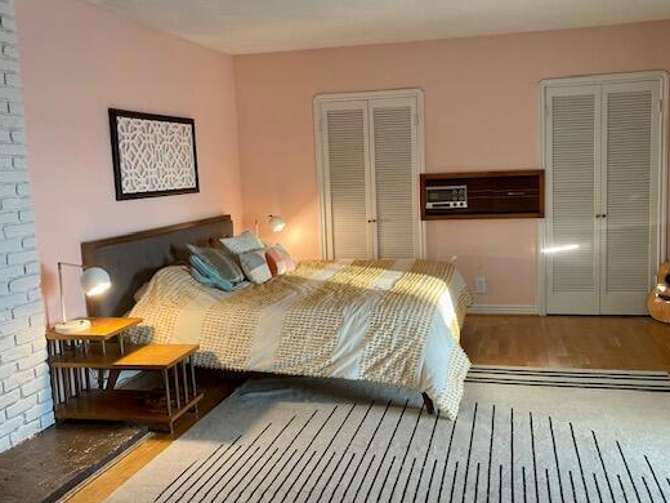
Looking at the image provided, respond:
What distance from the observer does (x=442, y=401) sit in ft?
10.7

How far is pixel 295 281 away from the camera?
4259mm

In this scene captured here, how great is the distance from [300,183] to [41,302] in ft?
9.18

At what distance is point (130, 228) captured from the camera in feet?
14.0

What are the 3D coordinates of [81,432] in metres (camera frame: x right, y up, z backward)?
(-1.30, -0.93, -3.33)

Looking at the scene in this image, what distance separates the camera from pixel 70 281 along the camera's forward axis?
369cm

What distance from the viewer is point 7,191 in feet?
10.5

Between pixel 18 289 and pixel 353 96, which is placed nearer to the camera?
pixel 18 289

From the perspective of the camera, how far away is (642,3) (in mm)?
4167

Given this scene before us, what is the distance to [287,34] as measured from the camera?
4867 mm

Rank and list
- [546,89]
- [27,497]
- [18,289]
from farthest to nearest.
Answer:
1. [546,89]
2. [18,289]
3. [27,497]

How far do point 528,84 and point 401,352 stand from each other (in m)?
2.90

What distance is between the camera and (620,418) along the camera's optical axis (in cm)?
322

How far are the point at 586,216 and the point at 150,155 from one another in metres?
3.48

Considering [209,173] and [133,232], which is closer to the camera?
[133,232]

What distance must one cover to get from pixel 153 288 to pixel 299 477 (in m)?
1.63

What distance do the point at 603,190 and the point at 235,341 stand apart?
130 inches

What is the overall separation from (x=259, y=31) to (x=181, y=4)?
3.02 feet

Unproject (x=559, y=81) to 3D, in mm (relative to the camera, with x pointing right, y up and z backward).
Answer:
(1837, 1385, -5033)

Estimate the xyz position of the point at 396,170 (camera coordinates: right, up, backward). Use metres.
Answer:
(0.54, 0.71, -5.51)

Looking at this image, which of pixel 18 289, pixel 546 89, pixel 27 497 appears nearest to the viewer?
pixel 27 497

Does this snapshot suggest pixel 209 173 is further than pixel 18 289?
Yes

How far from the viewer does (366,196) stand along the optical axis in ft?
18.4
